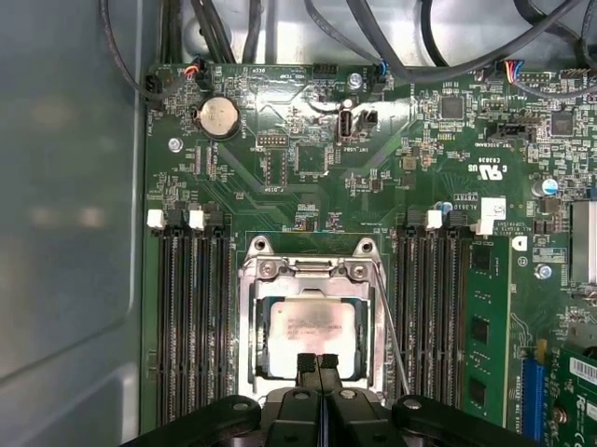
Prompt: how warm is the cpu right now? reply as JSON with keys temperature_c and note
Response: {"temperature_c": null, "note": "can't tell temperature from a photo"}

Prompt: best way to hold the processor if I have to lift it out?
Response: Hold it by its edges and keep off the contacts underneath.

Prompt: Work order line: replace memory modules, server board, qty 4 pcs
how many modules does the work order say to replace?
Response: 4 pcs

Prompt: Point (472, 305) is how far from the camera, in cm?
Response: Approx. 18.0 cm.

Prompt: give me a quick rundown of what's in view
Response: A green motherboard sits in a metal chassis, with a processor in a metal socket frame and dark memory slots on both sides. Black cables run across the top, and there's a round coin cell near the upper left of the board. A black gripper reaches in from the bottom toward the processor.

